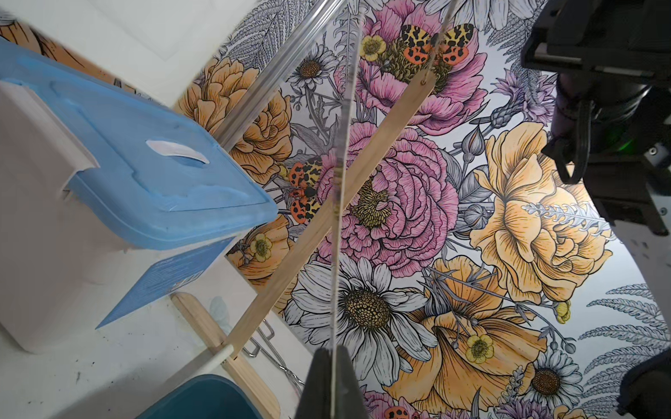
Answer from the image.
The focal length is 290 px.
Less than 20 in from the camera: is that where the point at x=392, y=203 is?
nope
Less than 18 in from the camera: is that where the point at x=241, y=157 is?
nope
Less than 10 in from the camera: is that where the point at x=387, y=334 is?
nope
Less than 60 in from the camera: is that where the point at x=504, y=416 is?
yep
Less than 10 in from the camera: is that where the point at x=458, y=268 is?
nope
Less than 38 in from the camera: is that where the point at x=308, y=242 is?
yep
